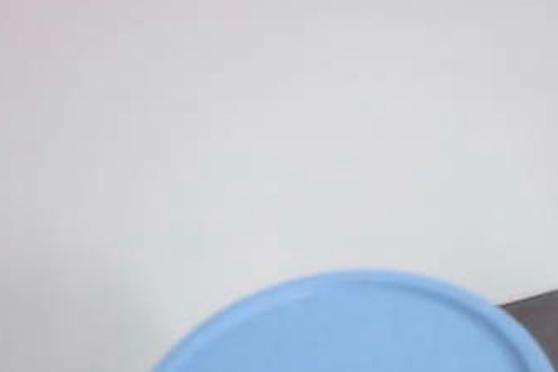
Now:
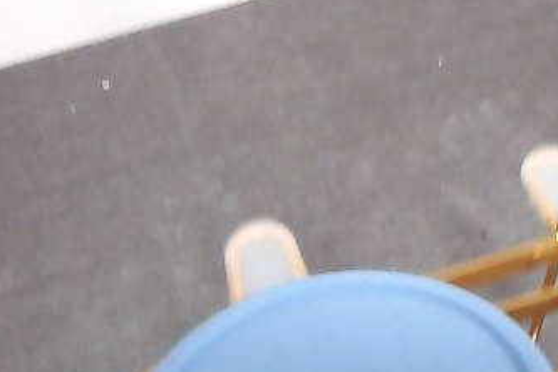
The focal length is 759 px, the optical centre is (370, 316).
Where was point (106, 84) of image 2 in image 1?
out of view
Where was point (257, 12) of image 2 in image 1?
out of view
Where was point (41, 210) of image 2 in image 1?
out of view
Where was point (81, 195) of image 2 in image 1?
out of view
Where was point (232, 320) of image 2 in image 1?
moved
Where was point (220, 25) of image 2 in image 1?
out of view
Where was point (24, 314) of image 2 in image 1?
out of view
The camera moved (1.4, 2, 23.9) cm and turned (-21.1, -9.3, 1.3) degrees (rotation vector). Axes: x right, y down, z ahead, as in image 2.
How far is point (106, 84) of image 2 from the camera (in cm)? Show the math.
Match in image 1: out of view, so can't triangulate
Depth ≈ 50.4 cm
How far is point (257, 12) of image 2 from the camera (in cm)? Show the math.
Match in image 1: out of view, so can't triangulate
Depth ≈ 54.8 cm
